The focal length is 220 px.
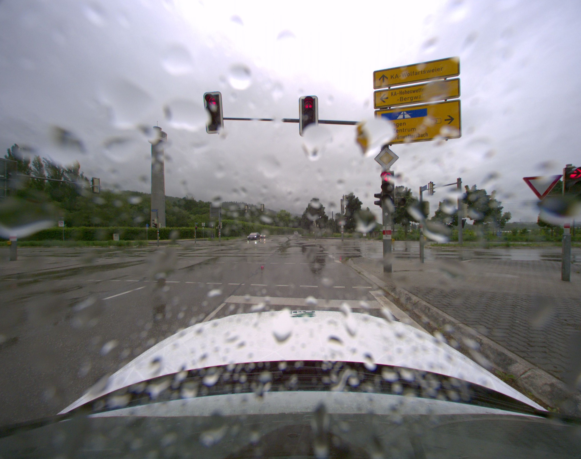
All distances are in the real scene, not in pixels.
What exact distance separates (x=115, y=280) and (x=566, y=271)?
15348mm

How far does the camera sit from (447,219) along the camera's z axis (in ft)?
165

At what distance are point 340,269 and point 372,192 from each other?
3.03m

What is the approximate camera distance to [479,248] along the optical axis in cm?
1640

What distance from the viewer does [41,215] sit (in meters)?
74.5

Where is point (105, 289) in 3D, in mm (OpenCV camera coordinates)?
(-5158, 1639, 5916)

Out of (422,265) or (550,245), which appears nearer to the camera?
(422,265)

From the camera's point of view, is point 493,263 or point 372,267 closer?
point 372,267

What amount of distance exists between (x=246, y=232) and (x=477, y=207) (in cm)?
4661

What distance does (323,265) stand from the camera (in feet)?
30.1

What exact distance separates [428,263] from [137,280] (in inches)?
435

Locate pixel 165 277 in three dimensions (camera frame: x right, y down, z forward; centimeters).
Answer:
(-444, 165, 745)

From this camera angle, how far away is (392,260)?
10.6 meters

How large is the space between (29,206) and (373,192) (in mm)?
115019

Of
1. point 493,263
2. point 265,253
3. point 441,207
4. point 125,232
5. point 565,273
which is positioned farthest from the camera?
point 441,207

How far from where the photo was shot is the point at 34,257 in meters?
15.3

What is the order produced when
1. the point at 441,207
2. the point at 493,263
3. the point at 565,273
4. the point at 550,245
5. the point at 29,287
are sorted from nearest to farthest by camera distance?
the point at 29,287 < the point at 565,273 < the point at 493,263 < the point at 550,245 < the point at 441,207

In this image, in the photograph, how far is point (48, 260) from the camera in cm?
1263

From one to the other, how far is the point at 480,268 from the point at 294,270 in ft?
23.0

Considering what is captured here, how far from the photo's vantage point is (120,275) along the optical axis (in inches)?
311

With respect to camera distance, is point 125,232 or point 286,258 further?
point 125,232

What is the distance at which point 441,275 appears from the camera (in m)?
6.93

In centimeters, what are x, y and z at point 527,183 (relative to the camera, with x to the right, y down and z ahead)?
(726, -138, 679)
